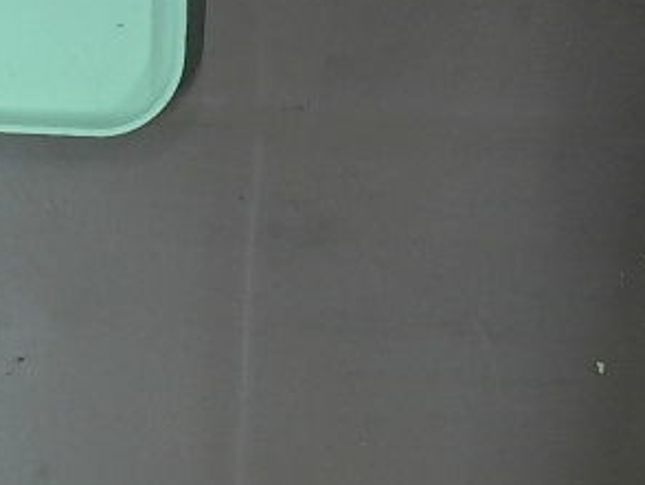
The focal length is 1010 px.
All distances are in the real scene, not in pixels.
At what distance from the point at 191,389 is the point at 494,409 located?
0.134 m

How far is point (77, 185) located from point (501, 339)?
195 millimetres

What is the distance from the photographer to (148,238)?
428mm

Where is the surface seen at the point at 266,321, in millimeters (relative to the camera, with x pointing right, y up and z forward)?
(-24, -34, 439)

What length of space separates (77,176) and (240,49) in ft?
0.282

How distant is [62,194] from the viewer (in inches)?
16.60

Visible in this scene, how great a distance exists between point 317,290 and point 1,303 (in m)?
0.137

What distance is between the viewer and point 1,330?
1.397 ft

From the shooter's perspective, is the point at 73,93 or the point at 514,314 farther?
the point at 514,314

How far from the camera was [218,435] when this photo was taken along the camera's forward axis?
0.443m

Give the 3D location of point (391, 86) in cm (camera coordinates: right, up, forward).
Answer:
(2.8, 6.5, 43.2)

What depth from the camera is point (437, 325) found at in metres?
0.448

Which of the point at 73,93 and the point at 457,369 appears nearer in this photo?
the point at 73,93

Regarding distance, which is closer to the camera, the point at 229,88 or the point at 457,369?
the point at 229,88

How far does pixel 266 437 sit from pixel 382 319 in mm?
73

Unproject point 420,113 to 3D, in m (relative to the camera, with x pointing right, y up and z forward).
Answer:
(0.040, 0.054, 0.435)

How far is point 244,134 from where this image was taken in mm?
428

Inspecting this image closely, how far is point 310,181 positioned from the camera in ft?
1.422

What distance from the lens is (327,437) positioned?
17.68 inches

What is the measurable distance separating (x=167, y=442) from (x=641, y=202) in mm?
229

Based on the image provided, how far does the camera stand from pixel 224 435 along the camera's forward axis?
44.3cm
